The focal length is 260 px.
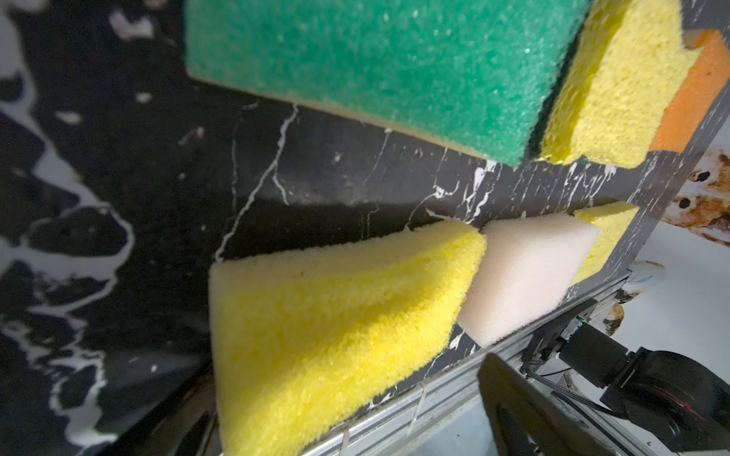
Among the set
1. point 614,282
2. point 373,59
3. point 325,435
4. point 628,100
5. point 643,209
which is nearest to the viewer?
point 373,59

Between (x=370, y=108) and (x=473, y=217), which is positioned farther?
(x=473, y=217)

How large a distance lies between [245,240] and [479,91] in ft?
0.275

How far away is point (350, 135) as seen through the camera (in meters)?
0.084

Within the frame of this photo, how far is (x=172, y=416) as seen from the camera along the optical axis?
66 mm

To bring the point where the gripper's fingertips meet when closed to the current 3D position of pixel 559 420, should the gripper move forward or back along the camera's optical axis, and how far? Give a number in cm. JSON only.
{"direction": "back", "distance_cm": 3.0}

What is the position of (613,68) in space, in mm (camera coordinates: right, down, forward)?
(111, -63, 110)

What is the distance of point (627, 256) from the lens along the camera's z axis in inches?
16.96

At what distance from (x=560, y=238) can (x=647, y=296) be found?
596mm

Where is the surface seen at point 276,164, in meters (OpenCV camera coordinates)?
(-0.024, -0.016, 0.075)

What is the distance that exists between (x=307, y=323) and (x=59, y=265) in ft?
0.198

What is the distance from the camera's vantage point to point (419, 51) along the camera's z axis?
0.062 metres

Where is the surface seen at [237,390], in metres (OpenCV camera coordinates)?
(-0.033, 0.043, 0.069)

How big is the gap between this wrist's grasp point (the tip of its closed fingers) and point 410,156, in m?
0.078

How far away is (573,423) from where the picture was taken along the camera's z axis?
0.065 metres

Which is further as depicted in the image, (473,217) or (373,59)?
(473,217)

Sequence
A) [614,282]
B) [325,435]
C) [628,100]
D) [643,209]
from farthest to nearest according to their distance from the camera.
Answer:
[614,282], [643,209], [325,435], [628,100]

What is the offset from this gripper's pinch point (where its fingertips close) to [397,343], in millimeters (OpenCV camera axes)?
(15, -7, 3)

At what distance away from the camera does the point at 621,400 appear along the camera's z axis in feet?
1.001

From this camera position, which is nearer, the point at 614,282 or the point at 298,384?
the point at 298,384

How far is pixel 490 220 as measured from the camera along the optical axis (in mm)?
153

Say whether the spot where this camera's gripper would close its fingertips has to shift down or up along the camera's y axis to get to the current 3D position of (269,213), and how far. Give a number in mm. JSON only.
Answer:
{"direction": "up", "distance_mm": 53}

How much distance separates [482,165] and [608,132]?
69mm

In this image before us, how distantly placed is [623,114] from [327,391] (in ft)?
0.619

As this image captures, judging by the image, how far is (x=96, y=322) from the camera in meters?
0.069

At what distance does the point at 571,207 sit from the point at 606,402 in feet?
0.951

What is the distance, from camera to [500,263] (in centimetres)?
14.5
